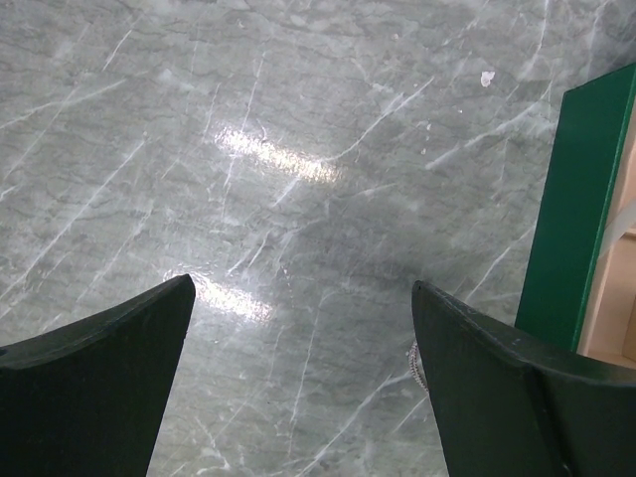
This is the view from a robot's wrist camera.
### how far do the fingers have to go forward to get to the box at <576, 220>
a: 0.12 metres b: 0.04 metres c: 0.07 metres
c: 0.07 metres

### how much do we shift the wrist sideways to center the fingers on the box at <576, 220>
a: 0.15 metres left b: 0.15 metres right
b: 0.15 metres right

